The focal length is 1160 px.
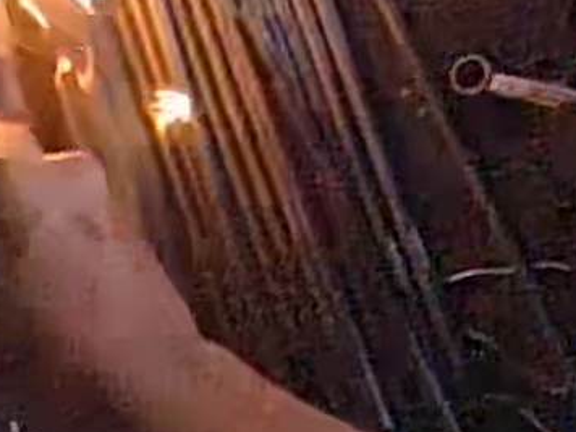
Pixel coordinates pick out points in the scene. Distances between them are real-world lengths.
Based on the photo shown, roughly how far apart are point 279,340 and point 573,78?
0.23 metres

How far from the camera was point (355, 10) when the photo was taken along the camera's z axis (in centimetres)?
73.5

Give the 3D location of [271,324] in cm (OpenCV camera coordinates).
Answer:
(-0.9, 6.5, 70.4)

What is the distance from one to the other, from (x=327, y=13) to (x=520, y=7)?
0.396 feet

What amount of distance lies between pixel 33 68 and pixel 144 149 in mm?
80

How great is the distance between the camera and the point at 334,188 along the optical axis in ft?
2.31

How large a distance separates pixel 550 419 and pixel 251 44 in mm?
290

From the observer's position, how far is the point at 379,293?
0.69 m

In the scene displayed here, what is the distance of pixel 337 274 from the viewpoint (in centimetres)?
69.5

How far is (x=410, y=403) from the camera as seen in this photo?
2.218 feet

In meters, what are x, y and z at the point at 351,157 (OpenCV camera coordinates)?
(0.039, -0.035, 0.709)

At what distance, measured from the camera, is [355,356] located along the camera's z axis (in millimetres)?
687

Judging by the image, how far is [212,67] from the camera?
28.37 inches

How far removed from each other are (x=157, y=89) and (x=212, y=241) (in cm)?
9.7

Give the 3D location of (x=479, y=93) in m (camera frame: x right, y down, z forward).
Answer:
(0.117, -0.075, 0.702)

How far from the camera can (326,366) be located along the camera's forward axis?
69.2cm

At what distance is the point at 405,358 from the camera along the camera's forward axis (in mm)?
684

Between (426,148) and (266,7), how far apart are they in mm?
134
